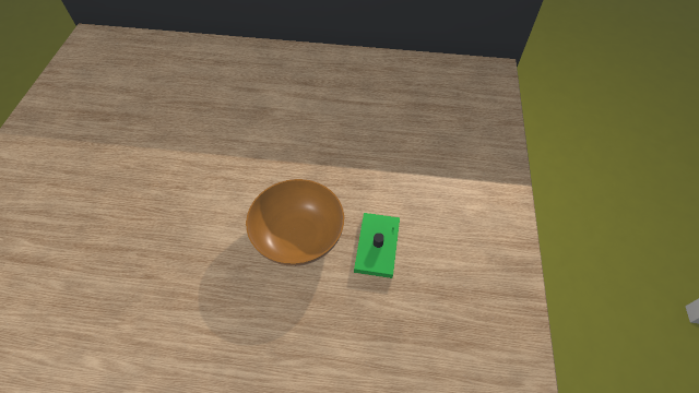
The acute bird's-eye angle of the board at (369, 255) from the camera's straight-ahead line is 9 degrees.
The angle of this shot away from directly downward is 34 degrees.
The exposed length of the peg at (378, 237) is 2.2 centimetres.
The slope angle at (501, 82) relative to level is 0 degrees.
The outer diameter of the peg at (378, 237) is 1.9 centimetres.
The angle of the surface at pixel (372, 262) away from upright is 90 degrees.
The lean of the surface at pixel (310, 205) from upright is 52 degrees.
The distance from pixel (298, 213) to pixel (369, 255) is 17.0 centimetres.
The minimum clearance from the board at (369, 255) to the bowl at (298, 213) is 4.0 centimetres.
